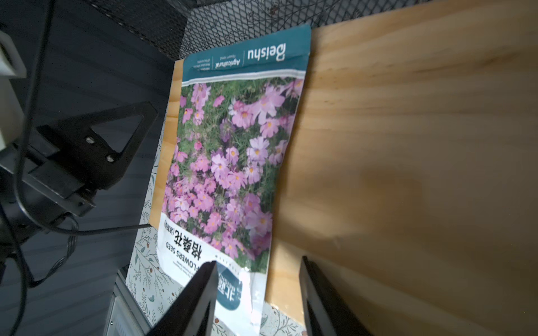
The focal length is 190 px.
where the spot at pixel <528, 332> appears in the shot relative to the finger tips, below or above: below
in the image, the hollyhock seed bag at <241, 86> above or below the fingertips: above
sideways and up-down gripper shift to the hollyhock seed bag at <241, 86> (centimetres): left 1.3, then up 7.6
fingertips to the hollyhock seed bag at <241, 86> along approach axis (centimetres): 6.2
